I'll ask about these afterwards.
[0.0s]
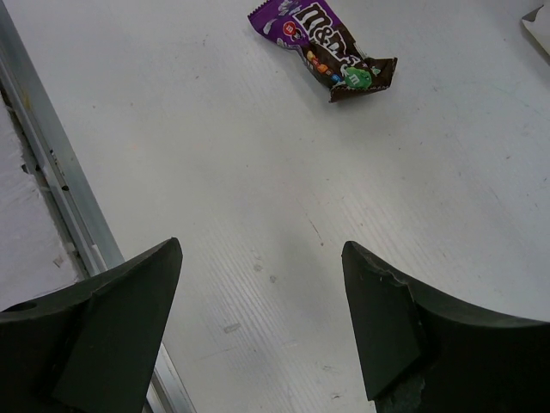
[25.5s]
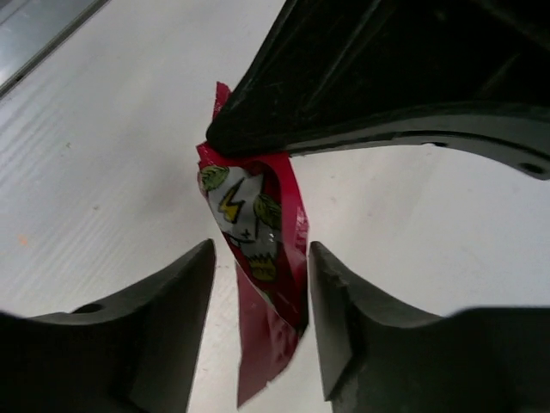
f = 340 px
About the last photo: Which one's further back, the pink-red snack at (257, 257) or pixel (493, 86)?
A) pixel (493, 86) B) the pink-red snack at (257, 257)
B
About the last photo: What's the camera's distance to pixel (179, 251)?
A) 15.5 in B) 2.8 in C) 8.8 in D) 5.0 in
C
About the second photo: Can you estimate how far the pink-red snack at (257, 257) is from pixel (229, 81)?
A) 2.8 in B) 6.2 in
B
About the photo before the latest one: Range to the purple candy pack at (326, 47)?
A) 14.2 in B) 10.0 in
B
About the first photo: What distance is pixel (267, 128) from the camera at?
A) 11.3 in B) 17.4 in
A
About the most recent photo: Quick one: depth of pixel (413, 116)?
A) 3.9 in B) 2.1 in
A
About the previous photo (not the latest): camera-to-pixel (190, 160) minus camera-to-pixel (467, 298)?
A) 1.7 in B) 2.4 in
A
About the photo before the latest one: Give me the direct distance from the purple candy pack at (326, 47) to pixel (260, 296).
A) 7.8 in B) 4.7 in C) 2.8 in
A
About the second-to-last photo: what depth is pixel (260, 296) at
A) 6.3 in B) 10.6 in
B
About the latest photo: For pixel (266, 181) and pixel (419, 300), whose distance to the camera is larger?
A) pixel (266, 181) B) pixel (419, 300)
B
